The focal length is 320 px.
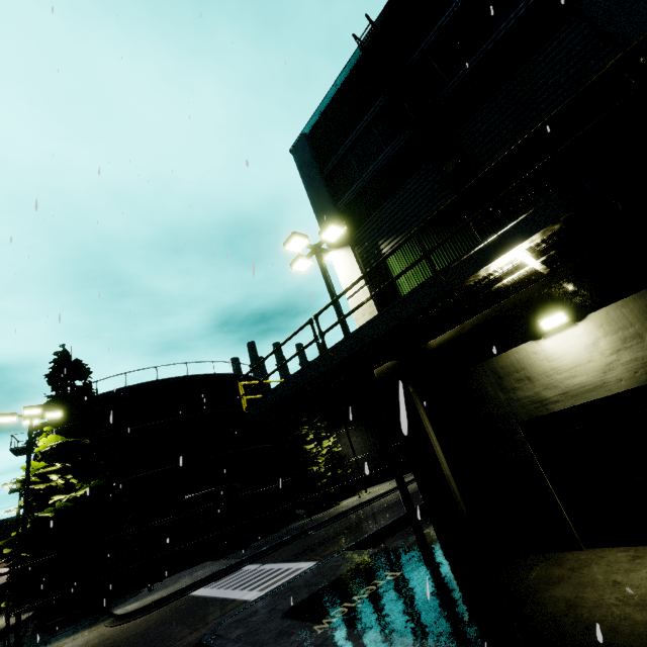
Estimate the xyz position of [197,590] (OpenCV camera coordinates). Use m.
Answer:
(-5.54, 11.77, 14.23)

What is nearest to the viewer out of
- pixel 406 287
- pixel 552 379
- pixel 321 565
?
pixel 552 379

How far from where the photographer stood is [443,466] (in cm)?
800

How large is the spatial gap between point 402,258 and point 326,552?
40.5 ft

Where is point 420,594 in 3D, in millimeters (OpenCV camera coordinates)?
(1935, 5441, 6484)

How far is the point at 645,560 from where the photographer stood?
5.14 meters

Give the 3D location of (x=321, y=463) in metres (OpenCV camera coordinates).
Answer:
(-0.14, 12.96, 29.94)

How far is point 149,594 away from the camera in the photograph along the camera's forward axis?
50.4 feet

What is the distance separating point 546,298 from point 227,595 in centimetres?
1432

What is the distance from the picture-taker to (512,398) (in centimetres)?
713

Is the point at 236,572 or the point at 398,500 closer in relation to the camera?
the point at 236,572

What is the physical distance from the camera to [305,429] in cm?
3088

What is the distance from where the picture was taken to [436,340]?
853 cm

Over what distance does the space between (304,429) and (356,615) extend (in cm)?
2480

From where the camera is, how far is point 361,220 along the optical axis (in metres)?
10.8

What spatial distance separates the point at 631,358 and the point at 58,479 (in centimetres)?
2347

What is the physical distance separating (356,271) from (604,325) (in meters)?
6.34

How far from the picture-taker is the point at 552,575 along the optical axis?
5590mm

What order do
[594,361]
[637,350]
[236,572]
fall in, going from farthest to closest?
[236,572] → [594,361] → [637,350]

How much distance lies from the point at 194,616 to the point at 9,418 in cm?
1380

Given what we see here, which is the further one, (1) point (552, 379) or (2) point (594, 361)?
(1) point (552, 379)

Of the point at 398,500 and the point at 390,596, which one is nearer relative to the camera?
the point at 390,596

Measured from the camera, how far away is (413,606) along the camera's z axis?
6129 millimetres
